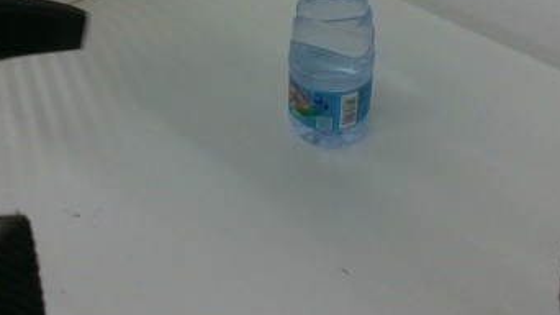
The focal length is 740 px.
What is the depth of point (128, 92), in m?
0.651
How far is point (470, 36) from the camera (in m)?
0.721
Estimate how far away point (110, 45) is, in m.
0.703
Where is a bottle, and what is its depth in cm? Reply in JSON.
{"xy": [333, 30], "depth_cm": 52.0}
